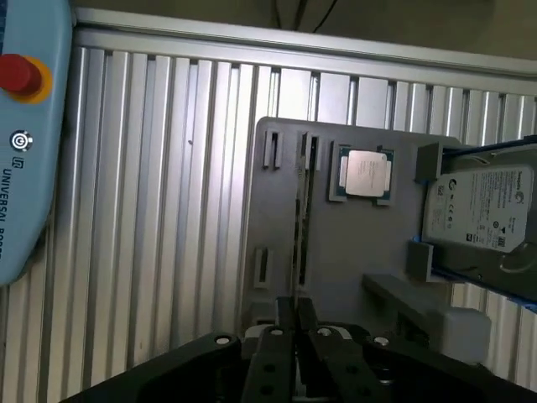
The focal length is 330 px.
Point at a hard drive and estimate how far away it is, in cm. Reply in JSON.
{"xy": [480, 217], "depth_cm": 25.0}
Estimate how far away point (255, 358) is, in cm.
9.0
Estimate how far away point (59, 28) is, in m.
0.268
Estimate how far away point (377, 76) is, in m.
0.332
